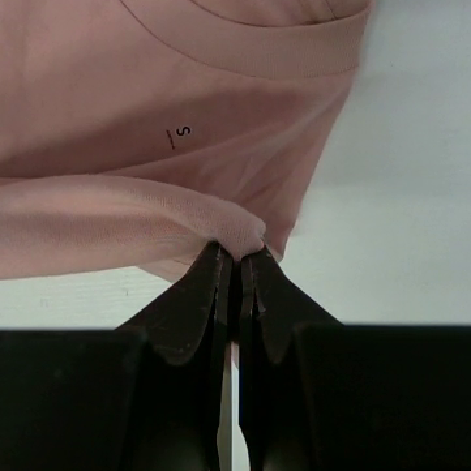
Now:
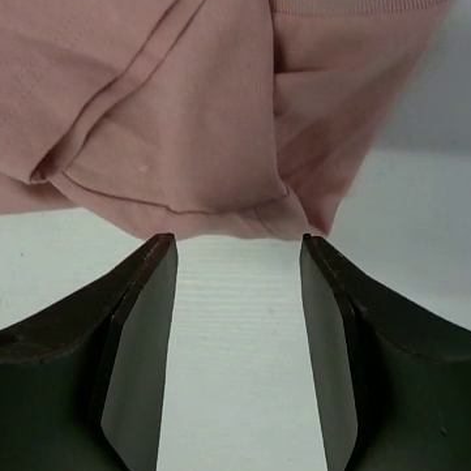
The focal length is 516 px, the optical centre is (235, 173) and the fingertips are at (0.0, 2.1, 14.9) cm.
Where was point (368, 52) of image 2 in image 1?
[304, 105]
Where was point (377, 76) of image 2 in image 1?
[310, 124]
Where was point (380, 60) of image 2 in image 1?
[312, 112]
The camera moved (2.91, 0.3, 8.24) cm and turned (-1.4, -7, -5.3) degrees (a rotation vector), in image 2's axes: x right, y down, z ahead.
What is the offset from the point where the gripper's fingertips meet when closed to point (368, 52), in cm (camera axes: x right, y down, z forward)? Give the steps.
Match in image 1: (304, 105)
Lens distortion: small
Corrected for the turn = (304, 105) rotated by (1.4, 7, 5.3) degrees = (377, 100)
Shift in y = 100 − 52 = 48 px
Pixels from centre = 100 − 173 = -73 px
Depth = (focal length × move down − pixels from centre × move ahead) / shift = (516 × 0.3 − (-73) × 8.24) / 48 = (154.8 − (-601.52)) / 48 = 756.32 / 48 = 15.8 cm
Right of the camera = (x − centre x) × depth / focal length = (368 − 235) × 15.8 / 516 = 4.1 cm
Down from the camera = (y − centre y) × depth / focal length = (52 − 173) × 15.8 / 516 = -3.7 cm
From the fingertips = (right, down, depth) − fingertips = (4.1, -3.7, 15.8) − (0.0, 2.1, 14.9) = (4.1, -5.8, 0.9) cm
Between the fingers? no
